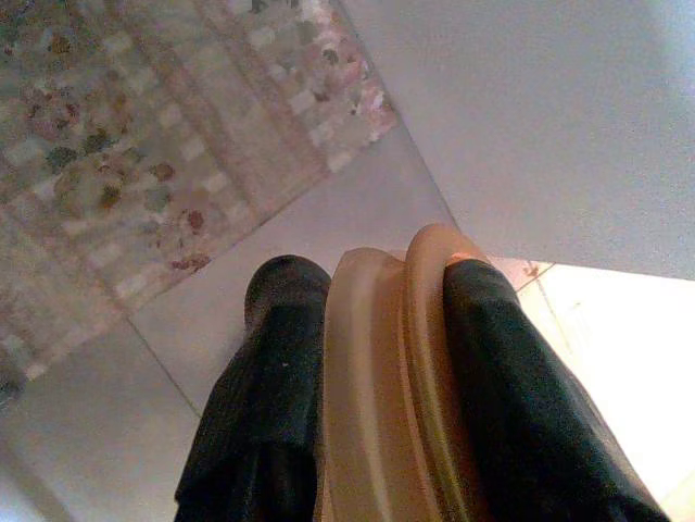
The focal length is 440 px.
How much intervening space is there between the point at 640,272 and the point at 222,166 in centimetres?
52.0

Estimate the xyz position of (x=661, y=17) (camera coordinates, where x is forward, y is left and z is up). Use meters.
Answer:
(0.275, -0.196, 0.154)

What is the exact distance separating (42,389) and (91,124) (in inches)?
14.21

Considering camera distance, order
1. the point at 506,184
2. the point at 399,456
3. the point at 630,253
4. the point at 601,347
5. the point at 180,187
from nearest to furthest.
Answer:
1. the point at 399,456
2. the point at 630,253
3. the point at 506,184
4. the point at 180,187
5. the point at 601,347

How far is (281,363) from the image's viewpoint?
0.06 metres

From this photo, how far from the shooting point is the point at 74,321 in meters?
0.59

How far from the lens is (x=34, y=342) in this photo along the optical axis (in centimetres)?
58.0

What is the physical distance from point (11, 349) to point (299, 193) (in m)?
0.44

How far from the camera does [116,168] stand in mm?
579

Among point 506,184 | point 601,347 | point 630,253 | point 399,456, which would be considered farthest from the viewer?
point 601,347

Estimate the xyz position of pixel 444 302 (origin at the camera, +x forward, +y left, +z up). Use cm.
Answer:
(7.7, -1.7, -0.7)

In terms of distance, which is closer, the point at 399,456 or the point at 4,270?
the point at 399,456

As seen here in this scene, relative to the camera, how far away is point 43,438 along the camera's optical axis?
0.60 meters

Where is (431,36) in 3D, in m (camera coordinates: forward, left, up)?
(0.489, -0.091, 0.254)

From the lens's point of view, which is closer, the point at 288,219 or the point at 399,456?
the point at 399,456

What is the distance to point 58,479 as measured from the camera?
0.60m

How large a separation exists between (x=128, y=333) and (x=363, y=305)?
62.5 cm

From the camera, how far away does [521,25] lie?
0.37m

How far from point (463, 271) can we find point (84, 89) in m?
0.64

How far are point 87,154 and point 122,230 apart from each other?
0.10 metres

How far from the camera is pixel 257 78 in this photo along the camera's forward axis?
0.61 m

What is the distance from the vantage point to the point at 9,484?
0.59 metres

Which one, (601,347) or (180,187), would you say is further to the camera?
(601,347)
